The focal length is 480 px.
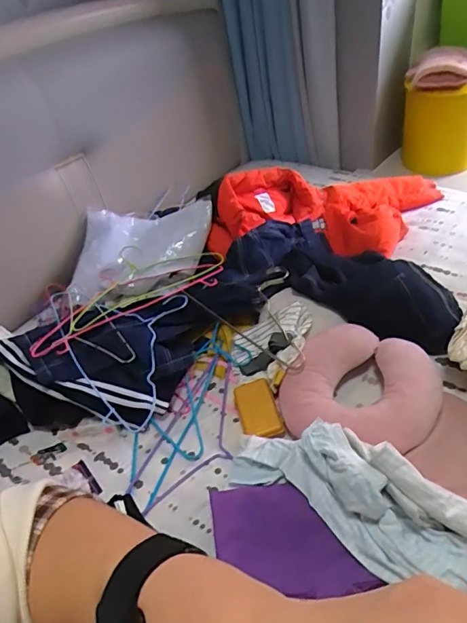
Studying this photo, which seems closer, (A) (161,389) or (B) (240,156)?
(A) (161,389)

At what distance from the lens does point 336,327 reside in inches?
38.14

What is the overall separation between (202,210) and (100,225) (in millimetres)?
300

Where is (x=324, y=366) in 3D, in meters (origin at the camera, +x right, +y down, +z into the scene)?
(0.176, 0.107, 0.931)

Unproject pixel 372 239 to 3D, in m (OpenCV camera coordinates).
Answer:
(0.357, -0.186, 1.235)

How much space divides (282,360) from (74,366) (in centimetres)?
41.8

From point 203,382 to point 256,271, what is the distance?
29.4cm

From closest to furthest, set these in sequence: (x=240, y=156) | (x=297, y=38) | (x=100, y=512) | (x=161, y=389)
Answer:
(x=100, y=512) → (x=161, y=389) → (x=297, y=38) → (x=240, y=156)

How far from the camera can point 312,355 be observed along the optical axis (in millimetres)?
938

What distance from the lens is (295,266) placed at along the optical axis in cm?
126.8

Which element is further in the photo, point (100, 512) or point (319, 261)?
point (319, 261)

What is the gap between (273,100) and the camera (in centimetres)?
188.3

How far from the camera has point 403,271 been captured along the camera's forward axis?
98.9 centimetres

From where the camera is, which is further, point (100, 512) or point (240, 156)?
point (240, 156)

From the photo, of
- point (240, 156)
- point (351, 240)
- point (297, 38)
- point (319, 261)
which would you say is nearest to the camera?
point (319, 261)

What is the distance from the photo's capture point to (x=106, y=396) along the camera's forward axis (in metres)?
0.929

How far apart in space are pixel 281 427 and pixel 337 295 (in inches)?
12.01

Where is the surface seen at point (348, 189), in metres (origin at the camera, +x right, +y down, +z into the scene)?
(0.345, -0.367, 1.439)

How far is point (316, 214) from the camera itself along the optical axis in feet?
4.366

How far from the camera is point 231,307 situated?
109.5 cm

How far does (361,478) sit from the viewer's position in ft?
2.183

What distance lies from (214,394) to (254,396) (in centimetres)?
10.7

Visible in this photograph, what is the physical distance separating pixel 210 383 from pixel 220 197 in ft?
1.506
